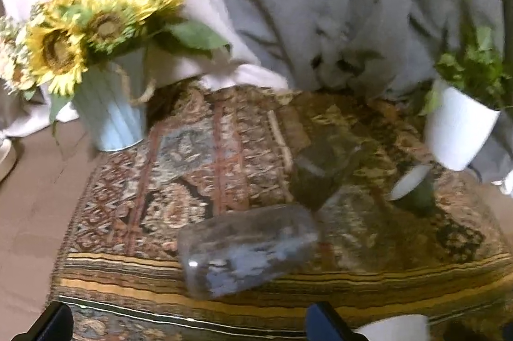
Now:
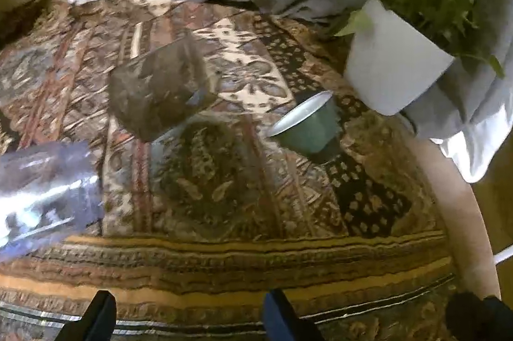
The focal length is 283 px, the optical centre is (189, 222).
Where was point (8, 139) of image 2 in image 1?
[202, 202]
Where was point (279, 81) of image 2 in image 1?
[385, 157]
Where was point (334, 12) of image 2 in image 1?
[409, 89]
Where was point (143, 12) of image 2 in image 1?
[270, 101]
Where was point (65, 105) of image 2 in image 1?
[244, 179]
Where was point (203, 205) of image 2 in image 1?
[363, 250]
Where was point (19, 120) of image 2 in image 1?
[205, 188]
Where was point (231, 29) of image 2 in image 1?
[340, 114]
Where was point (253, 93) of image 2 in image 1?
[371, 168]
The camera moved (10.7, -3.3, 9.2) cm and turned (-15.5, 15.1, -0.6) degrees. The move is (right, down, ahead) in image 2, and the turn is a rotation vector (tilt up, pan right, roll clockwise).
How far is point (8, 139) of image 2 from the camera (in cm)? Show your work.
Same point in image 1: (202, 202)
Lens distortion: too large to triangulate
Depth by eye ≈ 23.0 cm
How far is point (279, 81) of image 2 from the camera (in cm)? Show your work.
Same point in image 1: (385, 157)
Lens distortion: too large to triangulate
Depth by eye ≈ 31.3 cm
